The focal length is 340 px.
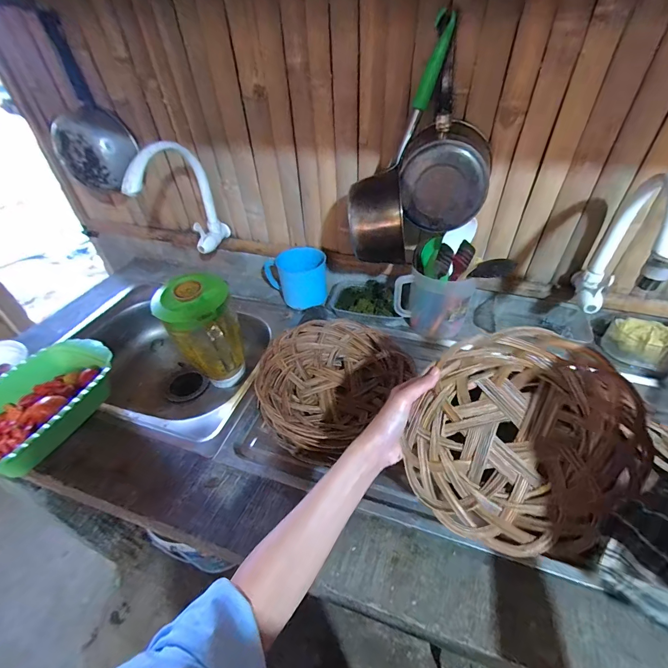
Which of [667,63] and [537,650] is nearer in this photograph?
[537,650]

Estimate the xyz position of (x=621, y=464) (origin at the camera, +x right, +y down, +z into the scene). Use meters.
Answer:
(0.296, 0.134, 0.347)

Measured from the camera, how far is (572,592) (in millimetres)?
398

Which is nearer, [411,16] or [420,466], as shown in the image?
[420,466]

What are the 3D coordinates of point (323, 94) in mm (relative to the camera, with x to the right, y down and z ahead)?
(-18, -426, 616)

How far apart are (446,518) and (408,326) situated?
1.420ft

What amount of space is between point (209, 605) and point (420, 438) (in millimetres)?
255

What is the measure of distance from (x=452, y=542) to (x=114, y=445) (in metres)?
0.54

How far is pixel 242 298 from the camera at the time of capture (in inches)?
33.08

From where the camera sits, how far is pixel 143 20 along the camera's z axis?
0.64 m

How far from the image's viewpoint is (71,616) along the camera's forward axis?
116.9 centimetres

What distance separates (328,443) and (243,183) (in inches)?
24.65

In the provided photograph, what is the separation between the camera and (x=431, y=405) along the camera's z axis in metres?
0.40

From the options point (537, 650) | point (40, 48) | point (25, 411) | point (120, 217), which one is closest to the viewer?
point (537, 650)

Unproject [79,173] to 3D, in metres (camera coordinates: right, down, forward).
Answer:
(-0.606, -0.383, 0.833)

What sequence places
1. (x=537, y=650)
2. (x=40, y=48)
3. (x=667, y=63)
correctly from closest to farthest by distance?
(x=537, y=650) < (x=667, y=63) < (x=40, y=48)

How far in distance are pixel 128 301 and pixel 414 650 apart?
1.30m

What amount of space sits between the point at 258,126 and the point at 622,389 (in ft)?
2.41

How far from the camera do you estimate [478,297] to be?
29.91 inches

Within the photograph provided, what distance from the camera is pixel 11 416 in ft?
1.90

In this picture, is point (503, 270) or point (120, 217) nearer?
point (503, 270)

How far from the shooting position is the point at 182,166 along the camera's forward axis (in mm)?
826

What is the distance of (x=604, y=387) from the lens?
1.161 feet
